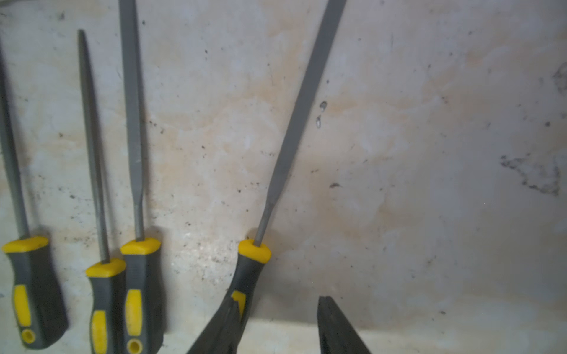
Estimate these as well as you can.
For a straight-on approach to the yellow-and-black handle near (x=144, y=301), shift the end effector 69 mm left and 6 mm down.
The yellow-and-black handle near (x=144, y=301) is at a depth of 100 mm.
